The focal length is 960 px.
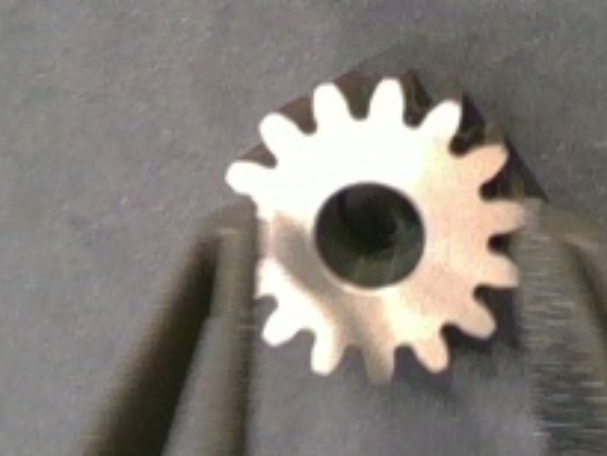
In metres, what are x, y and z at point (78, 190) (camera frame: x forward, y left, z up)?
(0.161, 0.038, 0.006)

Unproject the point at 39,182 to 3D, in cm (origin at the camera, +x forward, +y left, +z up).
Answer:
(16.2, 4.4, 0.8)

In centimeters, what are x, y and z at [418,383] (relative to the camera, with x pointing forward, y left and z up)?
(15.9, -1.9, -2.6)

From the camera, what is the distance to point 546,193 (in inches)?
5.80

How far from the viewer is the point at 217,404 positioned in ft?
0.29

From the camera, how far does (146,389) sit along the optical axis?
9.2cm

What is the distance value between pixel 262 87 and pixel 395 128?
3.4 centimetres

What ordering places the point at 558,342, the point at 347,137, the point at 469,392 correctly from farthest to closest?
1. the point at 469,392
2. the point at 347,137
3. the point at 558,342

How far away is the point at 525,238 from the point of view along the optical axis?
12.3 centimetres

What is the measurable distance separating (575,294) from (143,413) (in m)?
0.05

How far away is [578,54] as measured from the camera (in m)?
0.14

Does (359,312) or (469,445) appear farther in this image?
(469,445)

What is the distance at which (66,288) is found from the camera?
16.5 centimetres

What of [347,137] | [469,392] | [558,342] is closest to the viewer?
[558,342]

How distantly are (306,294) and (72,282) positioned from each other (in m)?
0.05

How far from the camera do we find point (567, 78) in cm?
14.3

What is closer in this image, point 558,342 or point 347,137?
point 558,342

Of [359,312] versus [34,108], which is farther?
[34,108]

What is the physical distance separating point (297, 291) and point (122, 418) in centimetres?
4.7

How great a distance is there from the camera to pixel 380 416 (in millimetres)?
162

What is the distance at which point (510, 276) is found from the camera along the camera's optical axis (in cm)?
12.8

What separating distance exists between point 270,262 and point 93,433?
0.05m

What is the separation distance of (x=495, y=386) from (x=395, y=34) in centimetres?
5.9
